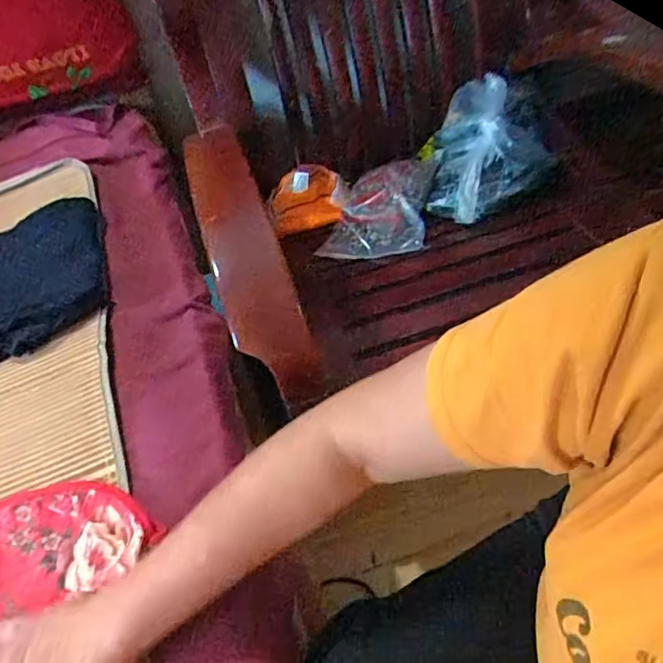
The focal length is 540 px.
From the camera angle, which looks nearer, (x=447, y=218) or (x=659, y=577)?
(x=659, y=577)

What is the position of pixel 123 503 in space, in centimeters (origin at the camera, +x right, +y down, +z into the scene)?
(-18.9, 15.7, 49.2)

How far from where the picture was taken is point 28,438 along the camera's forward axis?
556 millimetres

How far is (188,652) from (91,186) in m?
0.64

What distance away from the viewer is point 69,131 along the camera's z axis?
885 mm

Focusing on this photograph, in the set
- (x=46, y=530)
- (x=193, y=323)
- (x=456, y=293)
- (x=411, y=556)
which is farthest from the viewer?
(x=411, y=556)

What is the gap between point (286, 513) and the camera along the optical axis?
405 mm

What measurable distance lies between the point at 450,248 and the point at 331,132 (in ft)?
1.94

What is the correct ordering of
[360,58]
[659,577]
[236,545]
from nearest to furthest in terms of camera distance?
[659,577]
[236,545]
[360,58]

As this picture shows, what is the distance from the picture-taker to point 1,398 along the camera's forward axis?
23.20 inches

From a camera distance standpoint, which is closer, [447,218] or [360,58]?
[447,218]

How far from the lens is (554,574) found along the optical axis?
326 mm

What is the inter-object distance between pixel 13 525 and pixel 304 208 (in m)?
0.63

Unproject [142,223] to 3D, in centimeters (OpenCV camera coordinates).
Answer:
(-26.2, -15.0, 75.1)

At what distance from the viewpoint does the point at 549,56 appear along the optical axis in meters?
0.89

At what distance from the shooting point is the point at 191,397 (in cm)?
58.4

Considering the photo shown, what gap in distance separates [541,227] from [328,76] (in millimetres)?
517

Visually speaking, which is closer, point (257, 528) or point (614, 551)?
point (614, 551)

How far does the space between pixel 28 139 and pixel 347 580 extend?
869mm

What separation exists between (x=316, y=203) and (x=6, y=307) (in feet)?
1.63

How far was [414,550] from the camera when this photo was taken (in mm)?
851

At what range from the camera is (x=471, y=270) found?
0.79 m

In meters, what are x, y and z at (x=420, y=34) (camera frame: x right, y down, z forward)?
(0.140, -0.471, 0.858)
